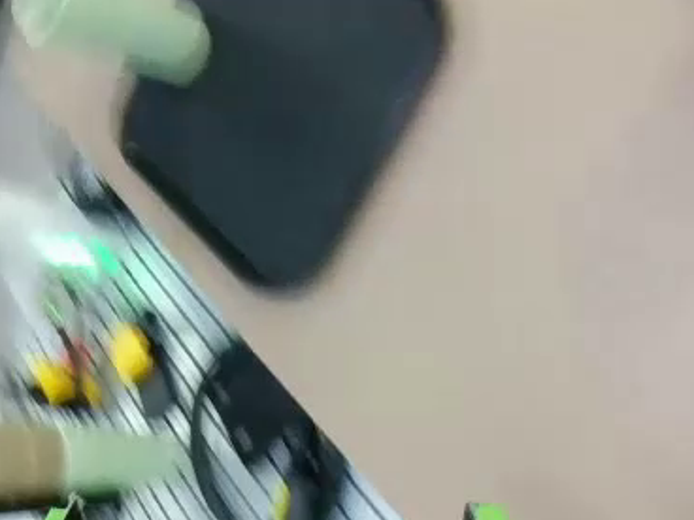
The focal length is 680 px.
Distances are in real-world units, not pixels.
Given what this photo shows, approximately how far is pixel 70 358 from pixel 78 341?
0.094 feet

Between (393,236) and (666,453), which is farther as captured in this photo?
(393,236)

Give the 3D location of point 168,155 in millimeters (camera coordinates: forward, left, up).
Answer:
(634, 168, 103)

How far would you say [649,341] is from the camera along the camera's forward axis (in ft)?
1.108

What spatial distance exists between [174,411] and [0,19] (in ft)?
11.682

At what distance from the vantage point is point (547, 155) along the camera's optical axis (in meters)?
0.395

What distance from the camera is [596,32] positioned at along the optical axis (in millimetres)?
384

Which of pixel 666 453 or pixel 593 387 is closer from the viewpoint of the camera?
pixel 666 453

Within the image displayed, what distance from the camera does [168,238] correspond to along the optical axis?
0.612 metres

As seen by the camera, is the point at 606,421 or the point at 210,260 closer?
the point at 606,421

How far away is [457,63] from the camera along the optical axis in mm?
444

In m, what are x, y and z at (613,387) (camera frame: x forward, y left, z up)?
(0.345, -0.145, -0.064)

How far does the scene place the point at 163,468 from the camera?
2.521ft

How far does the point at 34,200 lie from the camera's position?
0.896m

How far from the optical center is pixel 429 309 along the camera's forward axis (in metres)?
0.429

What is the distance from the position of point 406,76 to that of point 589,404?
25.1 centimetres

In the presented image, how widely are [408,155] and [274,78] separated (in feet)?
0.517

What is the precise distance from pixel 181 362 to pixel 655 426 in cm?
61.0

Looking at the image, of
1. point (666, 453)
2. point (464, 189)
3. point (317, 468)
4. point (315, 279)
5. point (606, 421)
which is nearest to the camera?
point (666, 453)

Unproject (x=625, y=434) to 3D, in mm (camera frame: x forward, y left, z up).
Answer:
(335, -150, -88)

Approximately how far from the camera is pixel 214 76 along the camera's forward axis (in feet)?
1.980

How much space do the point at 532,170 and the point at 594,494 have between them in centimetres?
18.9

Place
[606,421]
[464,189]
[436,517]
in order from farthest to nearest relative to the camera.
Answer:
[464,189] > [436,517] > [606,421]
